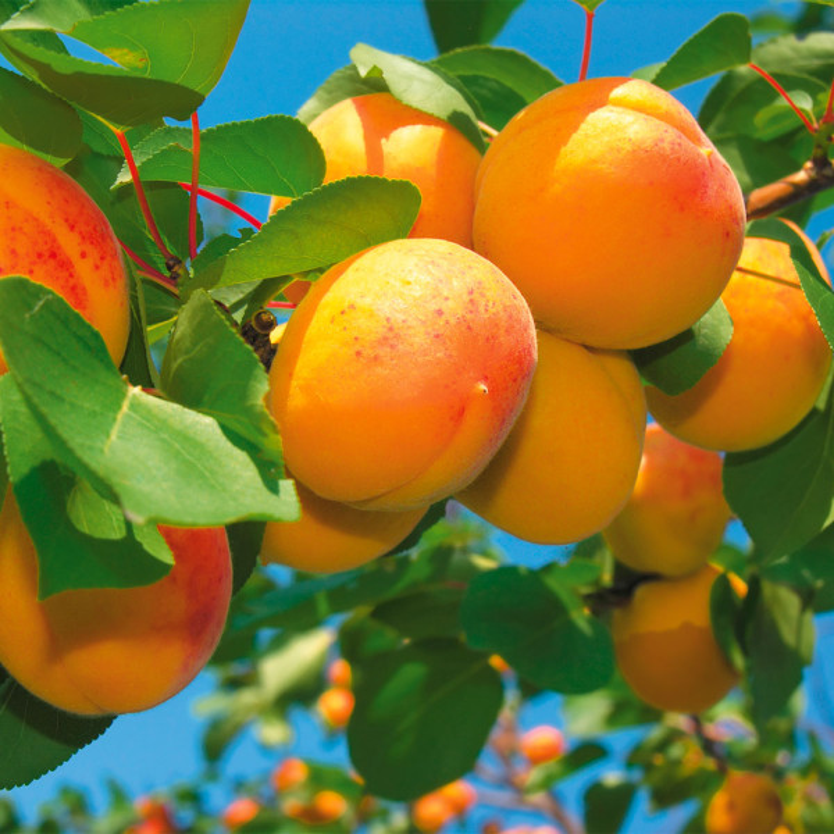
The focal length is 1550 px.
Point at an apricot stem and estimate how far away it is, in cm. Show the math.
Position in the image: (193, 186)
Opposite edges: (192, 259), (196, 111)
Size in the image = √((196 − 192)² + (259 − 111)²) = 148 px
Physical size ≈ 2.8 cm
Depth = focal length × physical size ÷ size in the image = 1550 × 2.8 ÷ 148 = 29.3 cm
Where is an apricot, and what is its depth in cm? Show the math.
Position in the image: (402, 375)
Opposite edges: (310, 487), (488, 262)
Size in the image = √((488 − 310)² + (487 − 262)²) = 287 px
Physical size ≈ 4.7 cm
Depth = focal length × physical size ÷ size in the image = 1550 × 4.7 ÷ 287 = 25.4 cm
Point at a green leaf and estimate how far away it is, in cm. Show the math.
Position in the image: (319, 230)
Opposite edges: (182, 288), (416, 191)
Size in the image = √((416 − 182)² + (288 − 191)²) = 253 px
Physical size ≈ 4.4 cm
Depth = focal length × physical size ÷ size in the image = 1550 × 4.4 ÷ 253 = 27.0 cm
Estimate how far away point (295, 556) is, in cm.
30.8
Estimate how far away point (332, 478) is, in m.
0.258
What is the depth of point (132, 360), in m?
0.279
